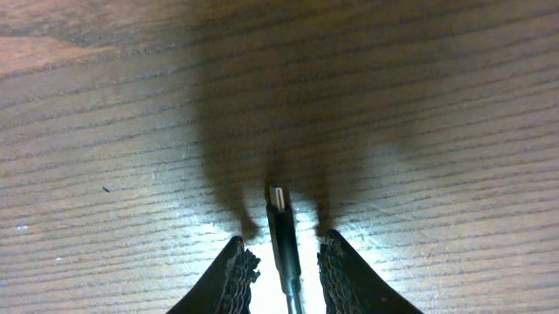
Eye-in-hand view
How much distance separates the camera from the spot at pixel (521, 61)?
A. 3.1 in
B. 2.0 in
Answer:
A
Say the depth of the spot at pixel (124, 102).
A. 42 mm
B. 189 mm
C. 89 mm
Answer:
C
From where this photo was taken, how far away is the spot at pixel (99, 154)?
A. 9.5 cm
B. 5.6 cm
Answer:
A
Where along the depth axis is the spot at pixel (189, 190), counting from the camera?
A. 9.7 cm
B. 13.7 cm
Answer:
A
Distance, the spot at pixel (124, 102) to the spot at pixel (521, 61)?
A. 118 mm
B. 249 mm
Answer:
A
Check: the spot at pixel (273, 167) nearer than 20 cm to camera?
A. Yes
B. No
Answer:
A
